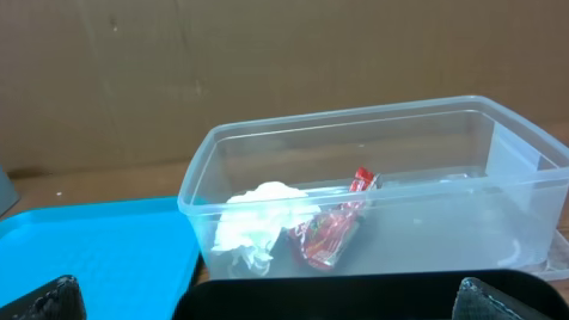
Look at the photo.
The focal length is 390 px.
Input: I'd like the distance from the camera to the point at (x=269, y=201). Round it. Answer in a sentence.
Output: The estimated depth of the point at (x=269, y=201) from the camera is 30 centimetres.
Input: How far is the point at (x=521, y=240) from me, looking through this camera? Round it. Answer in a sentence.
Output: The camera sees the point at (x=521, y=240) at a depth of 32 centimetres.
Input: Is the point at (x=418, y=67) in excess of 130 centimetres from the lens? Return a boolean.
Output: false
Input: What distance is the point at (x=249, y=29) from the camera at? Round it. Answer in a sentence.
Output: The range from the camera to the point at (x=249, y=29) is 56 centimetres.
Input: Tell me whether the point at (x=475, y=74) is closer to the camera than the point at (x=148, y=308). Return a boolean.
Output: false
